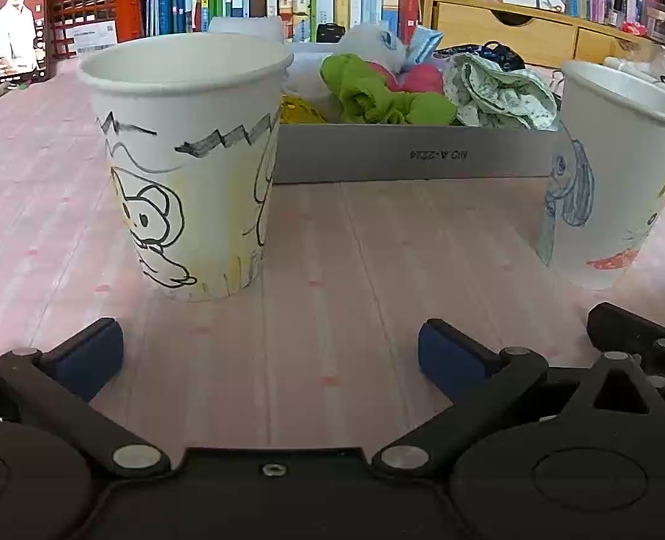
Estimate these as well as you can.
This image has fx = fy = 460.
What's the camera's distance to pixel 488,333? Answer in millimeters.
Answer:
~170 mm
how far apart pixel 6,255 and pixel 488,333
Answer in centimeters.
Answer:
~21.6 cm
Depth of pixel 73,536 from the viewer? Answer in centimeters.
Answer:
~4.3 cm
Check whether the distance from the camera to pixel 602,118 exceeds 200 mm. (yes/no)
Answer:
no
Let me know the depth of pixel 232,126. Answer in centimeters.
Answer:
~12.8 cm
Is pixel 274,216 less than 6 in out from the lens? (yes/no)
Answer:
no
